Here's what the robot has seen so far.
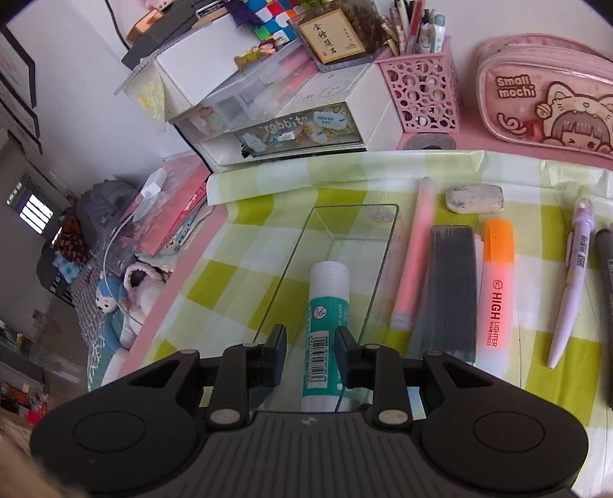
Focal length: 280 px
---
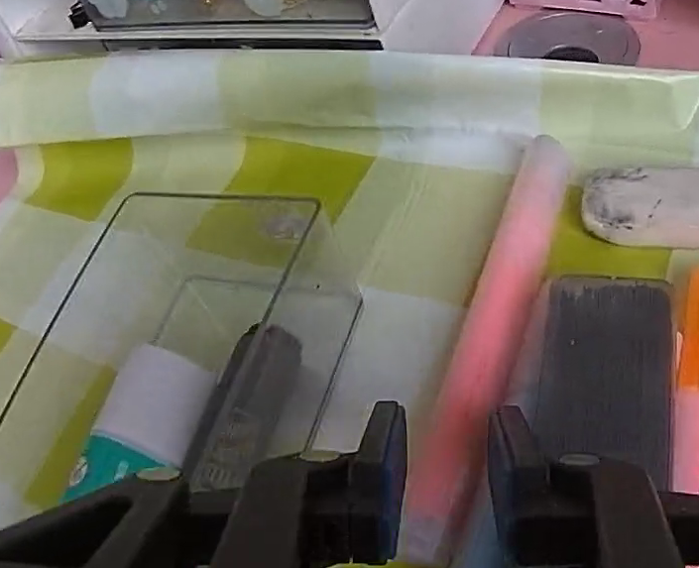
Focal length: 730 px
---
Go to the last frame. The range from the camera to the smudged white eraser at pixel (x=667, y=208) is 19.9 centimetres.
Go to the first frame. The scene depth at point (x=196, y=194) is 57.8 centimetres.
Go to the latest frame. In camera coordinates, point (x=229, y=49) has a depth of 26.7 centimetres.
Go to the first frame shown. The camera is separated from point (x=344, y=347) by 10.6 centimetres.
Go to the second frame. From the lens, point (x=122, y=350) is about 24.7 centimetres away.
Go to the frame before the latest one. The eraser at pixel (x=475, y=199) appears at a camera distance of 19.6 centimetres.
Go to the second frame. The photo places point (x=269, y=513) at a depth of 8.2 centimetres.
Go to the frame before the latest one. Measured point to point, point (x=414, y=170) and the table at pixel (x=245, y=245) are 19.3 centimetres apart.
